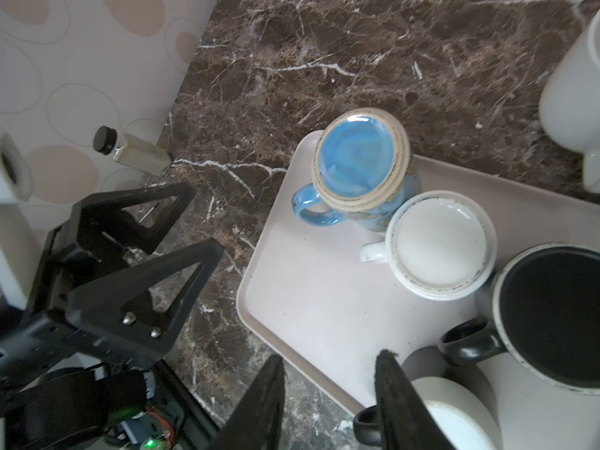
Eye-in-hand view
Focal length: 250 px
To move the white mug @ column 439, row 247 away from the middle of the image, do I slide it right or left?
Right
From the camera's view, which way would the white mug @ column 439, row 247 have to be slid to move it toward the gripper, left or right?
Left
